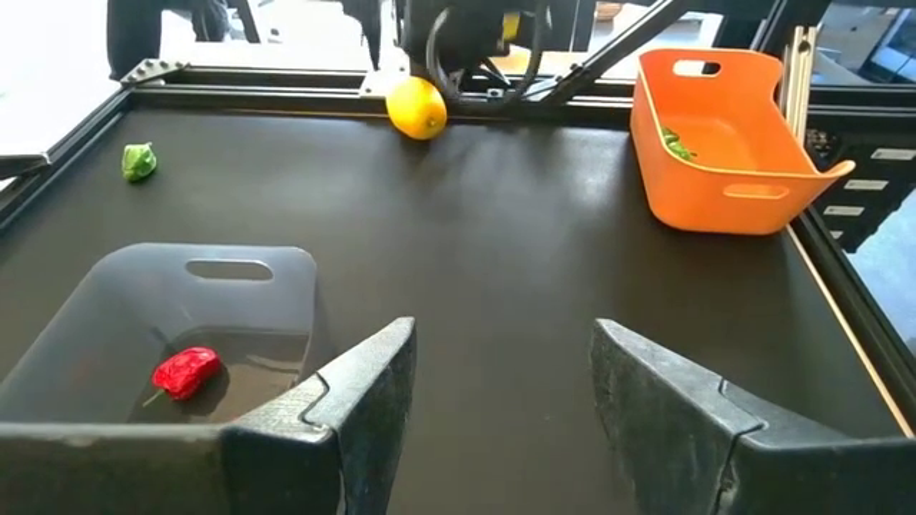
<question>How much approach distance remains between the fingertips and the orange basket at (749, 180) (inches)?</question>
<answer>That'd be 10.0 in.</answer>
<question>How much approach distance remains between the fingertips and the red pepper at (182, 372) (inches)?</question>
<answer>That'd be 6.1 in.</answer>
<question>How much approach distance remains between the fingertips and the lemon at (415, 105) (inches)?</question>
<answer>That'd be 16.1 in.</answer>
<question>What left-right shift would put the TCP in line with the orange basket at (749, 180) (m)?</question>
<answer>About 0.207 m right, I think.</answer>
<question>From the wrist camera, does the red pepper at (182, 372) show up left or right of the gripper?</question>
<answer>Left, as far as I can tell.</answer>
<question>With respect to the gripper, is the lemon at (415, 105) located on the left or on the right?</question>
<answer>From what I can see, left.</answer>
